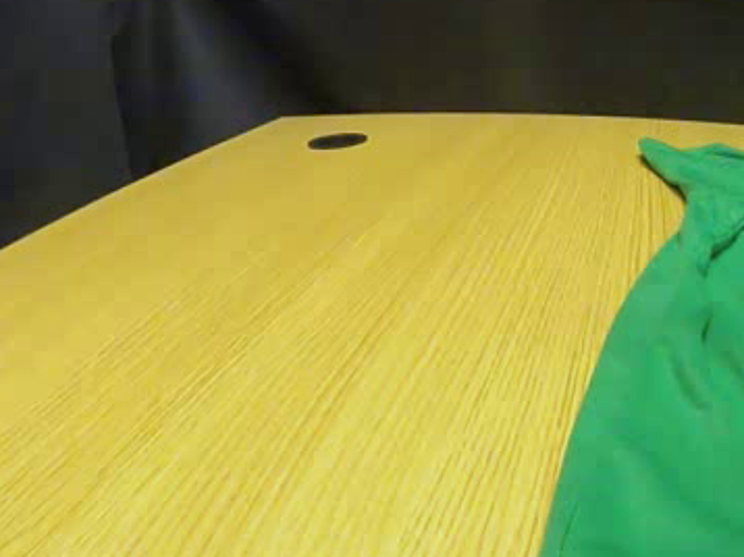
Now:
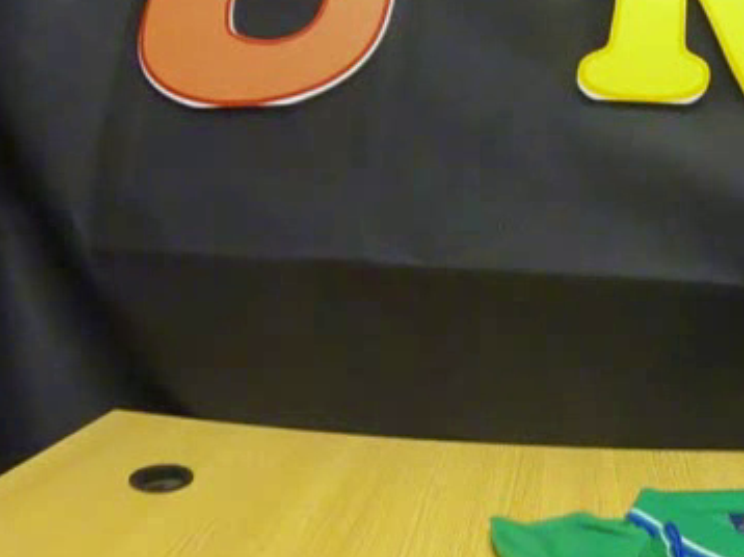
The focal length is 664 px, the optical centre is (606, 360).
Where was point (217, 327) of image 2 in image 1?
[389, 30]
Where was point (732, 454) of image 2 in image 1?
out of view
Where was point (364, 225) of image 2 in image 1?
out of view
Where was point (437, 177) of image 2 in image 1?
out of view
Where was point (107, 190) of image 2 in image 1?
out of view
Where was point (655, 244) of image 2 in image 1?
out of view
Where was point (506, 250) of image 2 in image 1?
out of view
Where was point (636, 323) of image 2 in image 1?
out of view
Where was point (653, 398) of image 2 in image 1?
out of view
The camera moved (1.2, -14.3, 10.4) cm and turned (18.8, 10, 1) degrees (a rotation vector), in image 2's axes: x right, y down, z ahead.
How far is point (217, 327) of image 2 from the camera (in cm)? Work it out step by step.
Same point in image 1: (389, 30)
Lens distortion: too large to triangulate
Depth by eye ≈ 50.7 cm
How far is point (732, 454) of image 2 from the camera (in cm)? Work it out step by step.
Same point in image 1: out of view, so can't triangulate
Depth by eye ≈ 58.4 cm
